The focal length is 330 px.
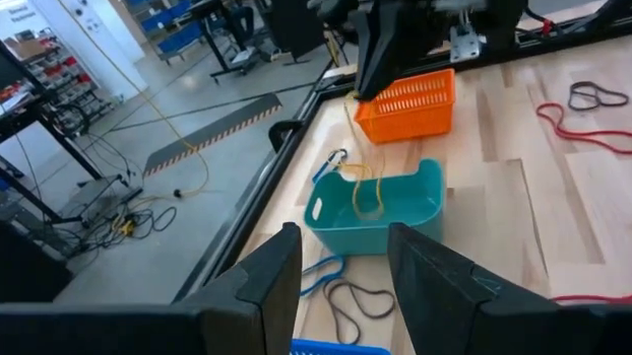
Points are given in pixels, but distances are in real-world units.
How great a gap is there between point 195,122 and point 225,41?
2079 millimetres

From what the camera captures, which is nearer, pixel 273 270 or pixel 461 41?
pixel 273 270

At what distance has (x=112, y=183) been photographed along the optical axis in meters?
2.929

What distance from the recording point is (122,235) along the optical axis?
2.367 meters

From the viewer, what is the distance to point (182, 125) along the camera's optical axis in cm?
379.7

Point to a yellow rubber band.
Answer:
[380,203]

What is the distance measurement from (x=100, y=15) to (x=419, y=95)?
618.1cm

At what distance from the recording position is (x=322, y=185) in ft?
1.398

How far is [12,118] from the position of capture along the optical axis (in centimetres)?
219.0

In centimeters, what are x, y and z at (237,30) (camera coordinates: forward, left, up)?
(447.0, 107.3, 200.0)

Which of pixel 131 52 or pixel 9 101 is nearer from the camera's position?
pixel 9 101

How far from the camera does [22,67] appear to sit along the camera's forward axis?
2291mm

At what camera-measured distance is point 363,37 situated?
11.47 inches

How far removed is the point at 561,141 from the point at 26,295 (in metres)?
2.644

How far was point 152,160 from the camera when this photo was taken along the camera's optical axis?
3.287m

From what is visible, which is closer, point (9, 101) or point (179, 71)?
point (9, 101)

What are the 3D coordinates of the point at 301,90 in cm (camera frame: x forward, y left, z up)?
(325.1, 14.6, 85.6)

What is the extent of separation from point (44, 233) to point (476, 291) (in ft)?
9.789
